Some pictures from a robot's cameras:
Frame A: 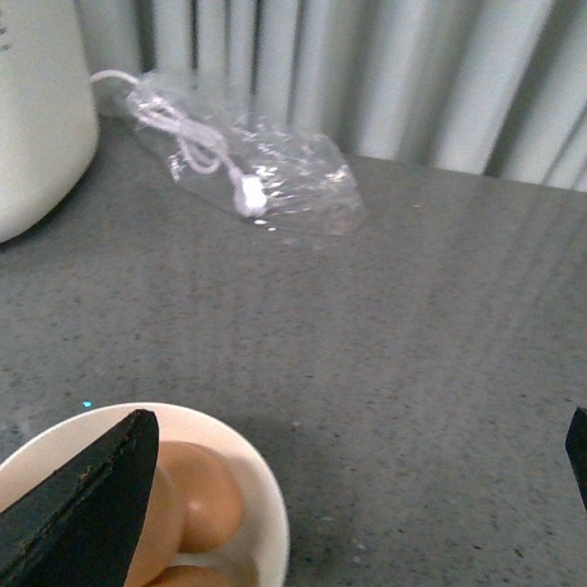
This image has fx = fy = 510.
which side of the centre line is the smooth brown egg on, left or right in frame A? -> Left.
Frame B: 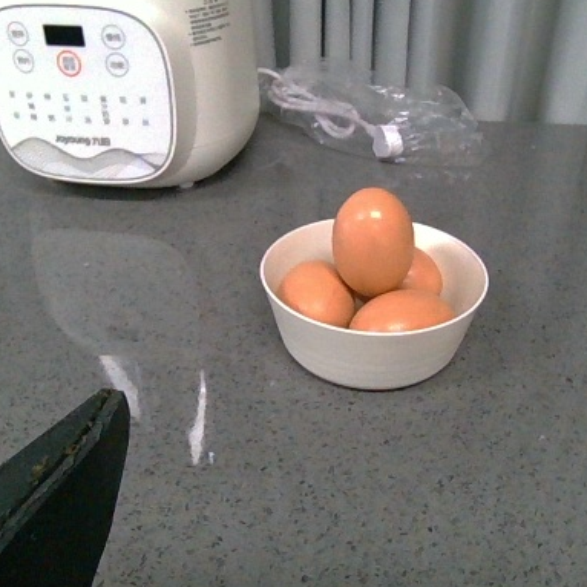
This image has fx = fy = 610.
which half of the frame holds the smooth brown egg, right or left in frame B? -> Right.
